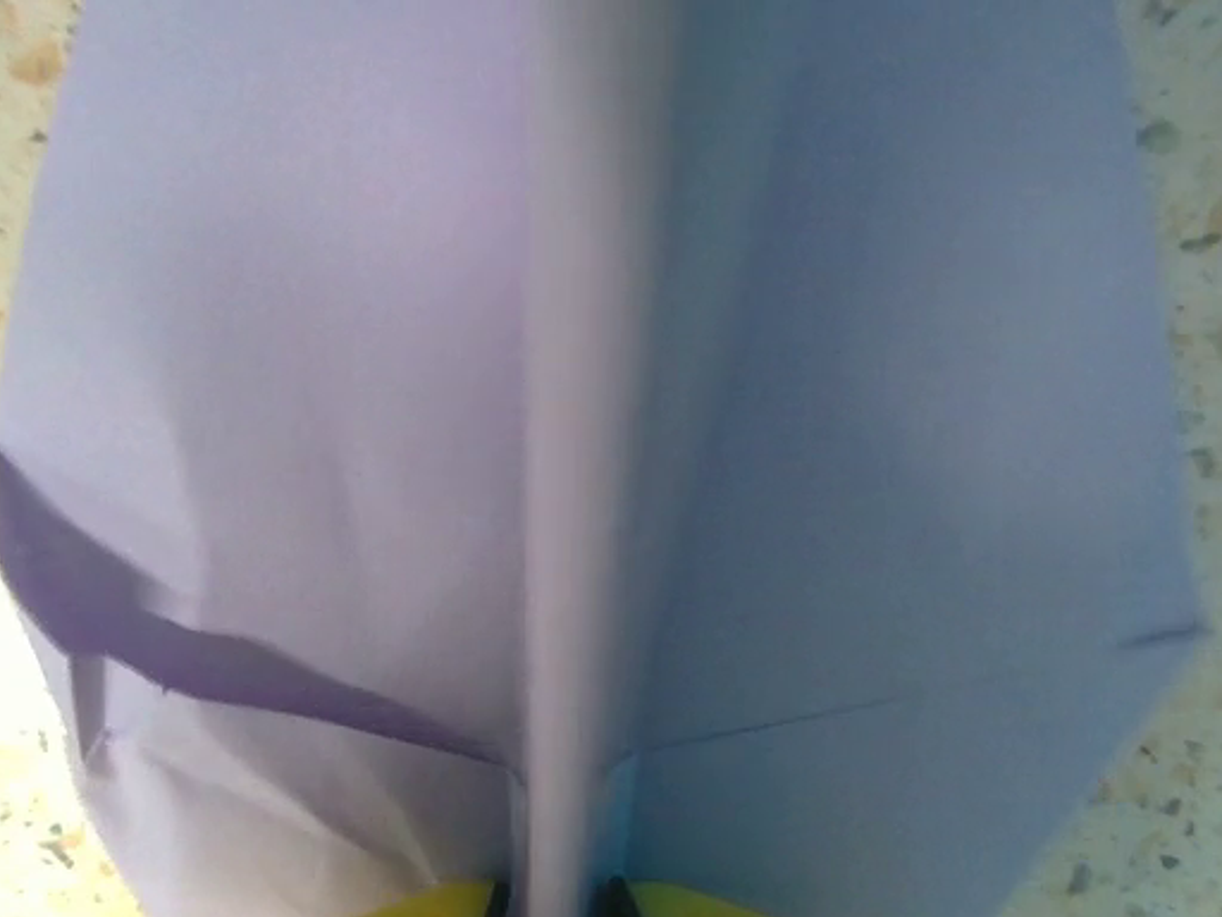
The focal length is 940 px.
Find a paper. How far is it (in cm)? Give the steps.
Location: (578, 440)
Edge pixels: (5, 570), (1187, 570)
Span in pixels = 1187 − 5 = 1182 px
True span ≈ 11.0 cm
Depth = focal length × true span / span in pixels = 940 × 11.0 / 1182 = 8.7 cm
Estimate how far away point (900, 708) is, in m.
0.09
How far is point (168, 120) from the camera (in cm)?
7.7
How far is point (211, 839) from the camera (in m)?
0.09
